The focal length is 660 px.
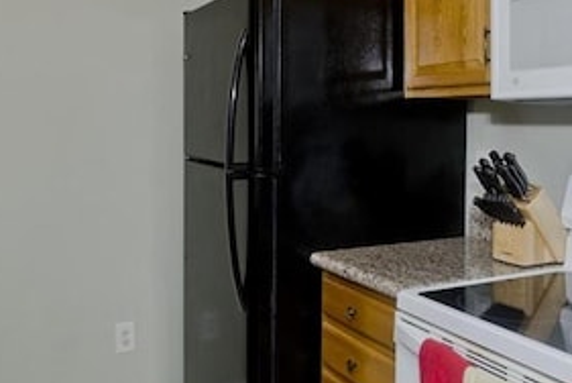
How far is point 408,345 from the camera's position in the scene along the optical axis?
5.17ft

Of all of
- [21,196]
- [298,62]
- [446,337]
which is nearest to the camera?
[446,337]

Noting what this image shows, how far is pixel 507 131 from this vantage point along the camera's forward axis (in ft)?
7.16

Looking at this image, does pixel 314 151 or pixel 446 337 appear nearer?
pixel 446 337

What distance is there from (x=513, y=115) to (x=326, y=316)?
35.3 inches

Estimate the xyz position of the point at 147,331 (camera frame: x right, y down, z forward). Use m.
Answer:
(-0.58, 0.58, 2.79)

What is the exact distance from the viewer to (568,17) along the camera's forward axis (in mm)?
1494

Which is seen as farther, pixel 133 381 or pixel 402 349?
pixel 133 381

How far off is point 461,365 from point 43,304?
1783 mm

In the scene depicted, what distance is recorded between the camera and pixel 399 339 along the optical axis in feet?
5.26

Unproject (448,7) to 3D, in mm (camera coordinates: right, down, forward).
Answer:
(471, -537, 1895)

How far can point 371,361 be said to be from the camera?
179cm

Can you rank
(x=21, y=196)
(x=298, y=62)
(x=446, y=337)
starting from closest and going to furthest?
(x=446, y=337) < (x=298, y=62) < (x=21, y=196)

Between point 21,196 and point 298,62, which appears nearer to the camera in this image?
point 298,62

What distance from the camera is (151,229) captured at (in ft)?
9.03

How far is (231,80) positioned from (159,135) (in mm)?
784

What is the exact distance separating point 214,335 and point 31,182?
933mm

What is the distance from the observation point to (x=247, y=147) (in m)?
1.99

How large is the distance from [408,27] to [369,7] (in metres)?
0.14

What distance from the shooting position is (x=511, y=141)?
85.6 inches

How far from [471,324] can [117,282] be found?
5.59 feet

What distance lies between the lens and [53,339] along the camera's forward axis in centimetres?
263

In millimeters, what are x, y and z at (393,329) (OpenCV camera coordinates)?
(270, 342, 1688)
